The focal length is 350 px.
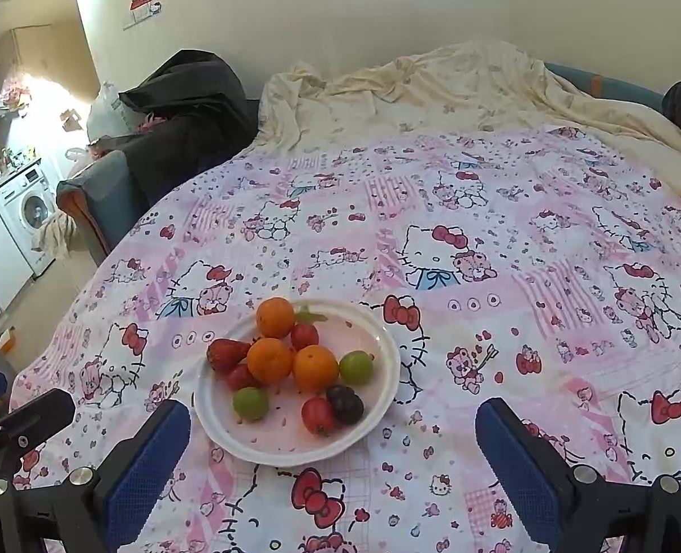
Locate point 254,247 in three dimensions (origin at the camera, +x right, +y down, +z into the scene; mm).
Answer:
(-132, -45, 527)

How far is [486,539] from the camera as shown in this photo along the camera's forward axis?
0.544ft

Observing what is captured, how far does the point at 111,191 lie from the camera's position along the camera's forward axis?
1.834ft

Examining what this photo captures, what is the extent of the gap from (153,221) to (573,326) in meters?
0.637

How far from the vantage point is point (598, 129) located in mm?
695

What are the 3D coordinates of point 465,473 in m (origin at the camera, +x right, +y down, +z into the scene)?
(0.094, 0.143, 0.215)

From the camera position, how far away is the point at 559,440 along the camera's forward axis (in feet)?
0.679

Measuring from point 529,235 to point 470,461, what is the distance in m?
0.327

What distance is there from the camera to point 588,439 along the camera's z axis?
199 mm

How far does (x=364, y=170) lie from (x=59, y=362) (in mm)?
651

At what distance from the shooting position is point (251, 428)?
0.291 m

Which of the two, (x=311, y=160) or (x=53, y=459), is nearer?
(x=53, y=459)

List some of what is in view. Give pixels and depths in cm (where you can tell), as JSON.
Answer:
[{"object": "white plate", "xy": [381, 340], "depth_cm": 33.7}, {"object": "washing machine", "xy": [33, 210]}, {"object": "crumpled cream blanket", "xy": [460, 91], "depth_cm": 117.0}, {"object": "strawberry", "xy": [228, 352], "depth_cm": 32.4}, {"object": "bedcover", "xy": [516, 289], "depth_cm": 34.7}]

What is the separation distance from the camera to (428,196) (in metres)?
0.553

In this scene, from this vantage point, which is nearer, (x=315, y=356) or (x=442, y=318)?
(x=315, y=356)

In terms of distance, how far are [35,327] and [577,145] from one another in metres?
2.531

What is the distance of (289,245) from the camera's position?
519 mm

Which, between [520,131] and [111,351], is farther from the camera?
[520,131]
